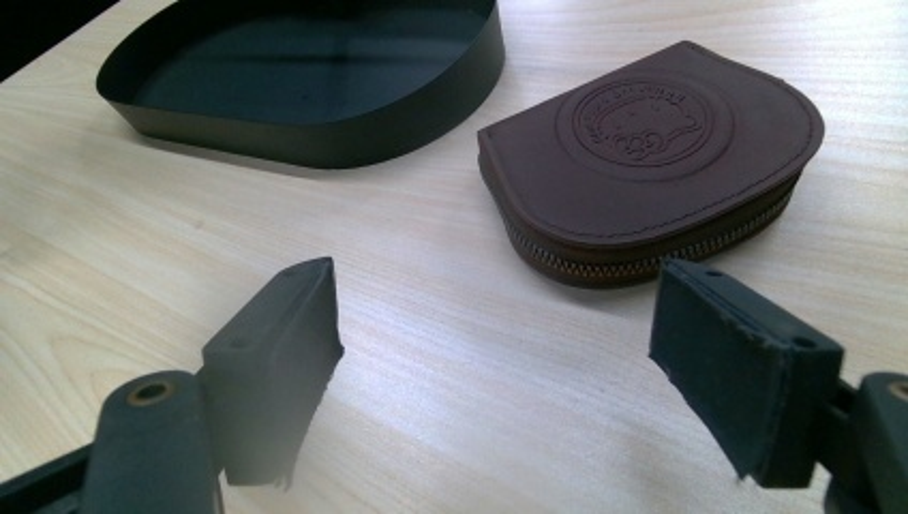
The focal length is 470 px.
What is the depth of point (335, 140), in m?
0.221
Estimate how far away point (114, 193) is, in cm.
27.7
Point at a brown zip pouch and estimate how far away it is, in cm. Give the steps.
Pixel: (641, 172)
Endpoints: (508, 230), (806, 99)
Apparent size = sqrt((806 - 508)**2 + (230 - 99)**2) = 326 px
True size ~ 10.8 cm
Depth = focal length * true size / apparent size = 470 * 10.8 / 326 = 15.6 cm
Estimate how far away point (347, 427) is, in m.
0.156
